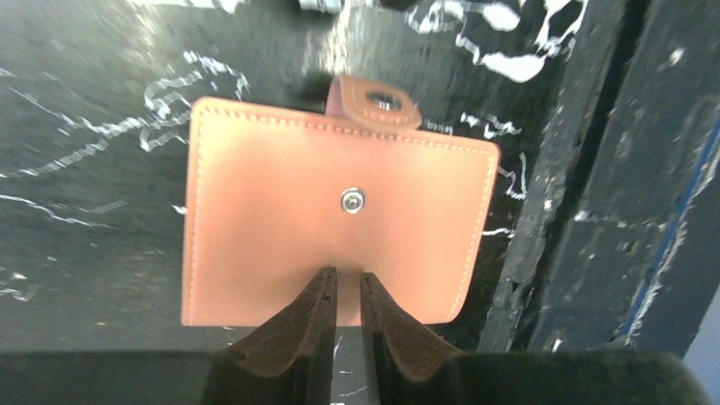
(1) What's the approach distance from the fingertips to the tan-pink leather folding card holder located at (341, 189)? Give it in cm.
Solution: 1.8 centimeters.
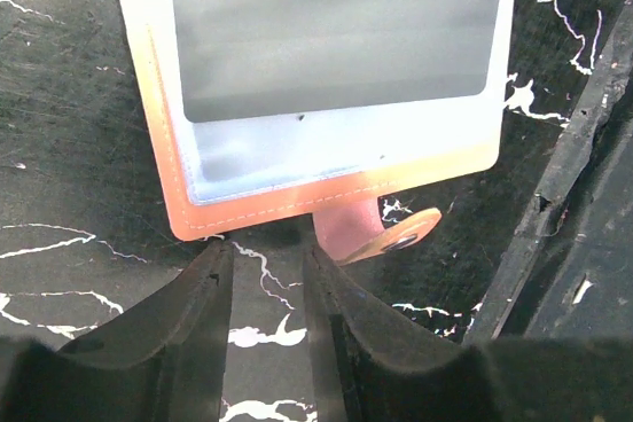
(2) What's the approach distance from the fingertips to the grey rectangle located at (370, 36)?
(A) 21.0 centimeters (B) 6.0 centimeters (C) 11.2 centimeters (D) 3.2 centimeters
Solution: (D) 3.2 centimeters
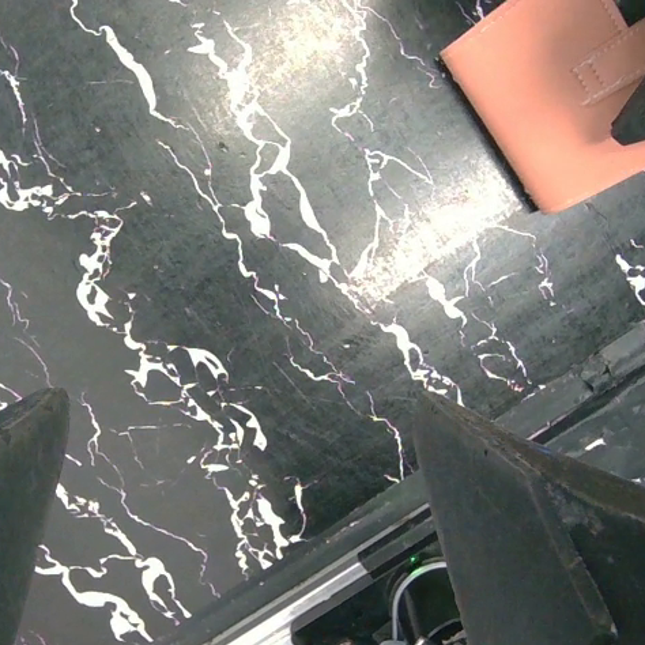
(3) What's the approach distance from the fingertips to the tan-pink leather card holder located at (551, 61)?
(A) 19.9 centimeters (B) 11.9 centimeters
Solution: (A) 19.9 centimeters
